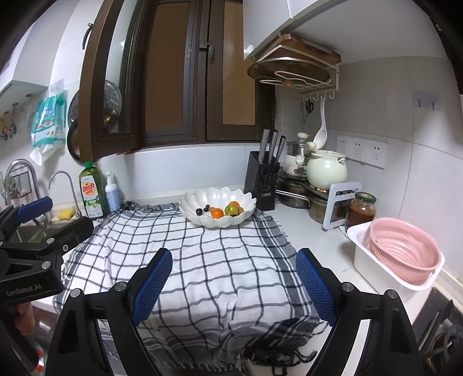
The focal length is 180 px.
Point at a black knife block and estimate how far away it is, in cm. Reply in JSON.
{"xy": [261, 176], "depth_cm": 67.5}
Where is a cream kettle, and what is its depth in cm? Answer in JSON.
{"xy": [327, 169], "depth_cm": 53.4}
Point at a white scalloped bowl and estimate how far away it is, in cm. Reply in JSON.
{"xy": [217, 199], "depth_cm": 76.7}
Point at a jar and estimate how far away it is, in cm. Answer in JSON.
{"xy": [362, 208], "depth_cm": 47.2}
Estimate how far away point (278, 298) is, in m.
0.320
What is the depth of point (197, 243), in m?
0.512
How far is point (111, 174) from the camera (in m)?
0.644
